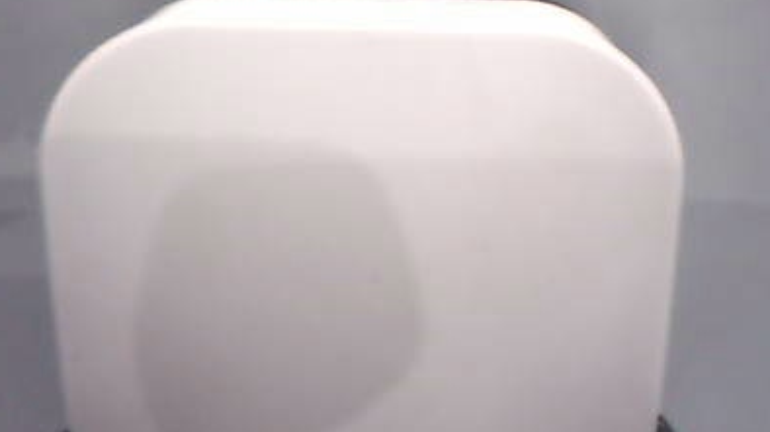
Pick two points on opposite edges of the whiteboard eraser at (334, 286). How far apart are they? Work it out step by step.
Real size ≈ 6.1 cm
Edges: (51, 286), (673, 286)
Size in the image = 673 - 51 = 622 px
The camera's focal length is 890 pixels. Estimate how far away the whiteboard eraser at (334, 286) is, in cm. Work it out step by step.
Depth = focal length * real size / size in the image = 890 * 6.1 / 622 = 8.7 cm
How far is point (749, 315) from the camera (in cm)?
12.7
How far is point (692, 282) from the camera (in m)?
0.124
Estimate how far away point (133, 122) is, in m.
0.083
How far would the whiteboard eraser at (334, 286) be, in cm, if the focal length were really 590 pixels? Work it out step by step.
Depth = focal length * real size / size in the image = 590 * 6.1 / 622 = 5.8 cm
